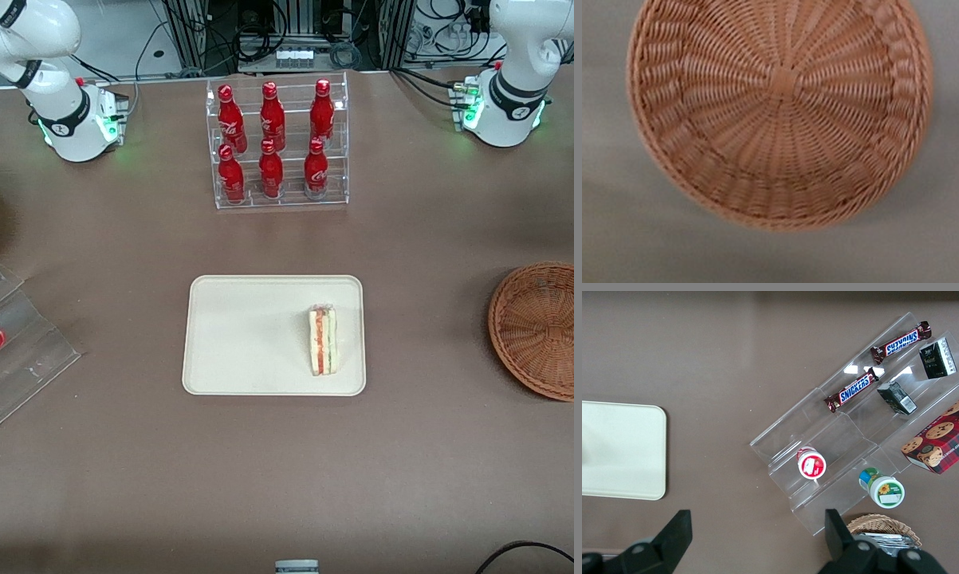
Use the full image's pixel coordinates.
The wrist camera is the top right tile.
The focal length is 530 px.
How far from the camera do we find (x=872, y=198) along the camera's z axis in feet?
1.703

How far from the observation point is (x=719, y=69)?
21.95 inches

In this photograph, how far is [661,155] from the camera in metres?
0.551

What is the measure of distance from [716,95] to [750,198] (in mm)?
114

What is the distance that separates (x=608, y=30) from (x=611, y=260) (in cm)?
26.5

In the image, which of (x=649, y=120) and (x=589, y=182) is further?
(x=589, y=182)

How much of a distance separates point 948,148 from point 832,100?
0.135m

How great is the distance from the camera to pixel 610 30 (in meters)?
0.581

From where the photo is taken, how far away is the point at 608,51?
587 mm

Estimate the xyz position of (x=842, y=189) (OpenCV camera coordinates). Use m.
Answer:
(0.075, 0.049, 0.544)

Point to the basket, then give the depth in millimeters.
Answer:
(779,77), 545 millimeters

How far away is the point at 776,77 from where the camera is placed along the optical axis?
1.791 feet

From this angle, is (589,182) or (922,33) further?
(589,182)

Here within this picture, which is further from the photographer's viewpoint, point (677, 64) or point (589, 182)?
point (589, 182)

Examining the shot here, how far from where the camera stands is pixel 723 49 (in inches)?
21.69

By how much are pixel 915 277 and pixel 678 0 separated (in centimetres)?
39.0

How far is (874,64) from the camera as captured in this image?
1.725 ft

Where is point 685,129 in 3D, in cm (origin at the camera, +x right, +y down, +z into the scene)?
(-8.7, -1.3, 57.6)
